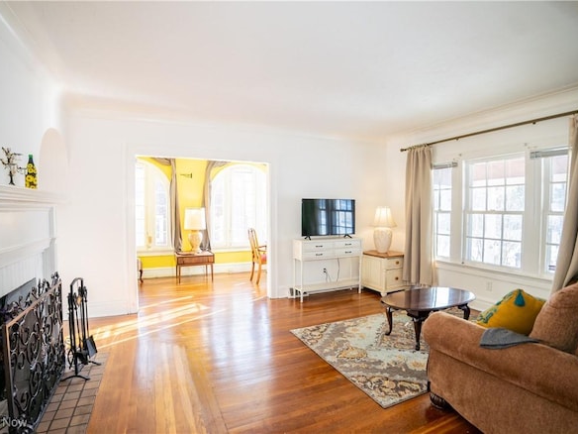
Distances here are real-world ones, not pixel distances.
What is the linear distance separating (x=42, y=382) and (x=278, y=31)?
286 cm

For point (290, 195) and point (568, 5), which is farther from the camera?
point (290, 195)

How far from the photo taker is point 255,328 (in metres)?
3.79

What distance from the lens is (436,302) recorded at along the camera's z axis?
3.24 m

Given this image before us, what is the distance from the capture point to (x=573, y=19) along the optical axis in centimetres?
216

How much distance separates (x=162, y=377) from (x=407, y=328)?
8.51 feet

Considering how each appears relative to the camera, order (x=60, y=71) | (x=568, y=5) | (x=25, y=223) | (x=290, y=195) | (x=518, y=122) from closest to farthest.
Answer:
(x=568, y=5), (x=25, y=223), (x=60, y=71), (x=518, y=122), (x=290, y=195)

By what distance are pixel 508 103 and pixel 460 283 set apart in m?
2.42

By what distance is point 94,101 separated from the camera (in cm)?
367

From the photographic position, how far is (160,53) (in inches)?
99.3

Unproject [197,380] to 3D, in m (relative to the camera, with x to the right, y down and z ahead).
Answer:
(-0.75, 1.33, 2.63)

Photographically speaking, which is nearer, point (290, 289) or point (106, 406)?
point (106, 406)

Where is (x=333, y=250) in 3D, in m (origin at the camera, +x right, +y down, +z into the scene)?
(0.69, 0.52, 5.10)

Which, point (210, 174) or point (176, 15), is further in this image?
point (210, 174)

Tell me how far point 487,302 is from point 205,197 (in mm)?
5285

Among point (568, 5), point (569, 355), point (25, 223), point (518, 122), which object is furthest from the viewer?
point (518, 122)

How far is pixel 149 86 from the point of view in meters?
3.20

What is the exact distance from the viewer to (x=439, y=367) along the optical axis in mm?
2207

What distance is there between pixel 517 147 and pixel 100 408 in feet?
16.2

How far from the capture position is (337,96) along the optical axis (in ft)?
11.6

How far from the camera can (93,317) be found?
4.08 m

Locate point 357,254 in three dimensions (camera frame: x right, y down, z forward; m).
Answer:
(1.12, 0.61, 5.30)

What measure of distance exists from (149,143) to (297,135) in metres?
2.18
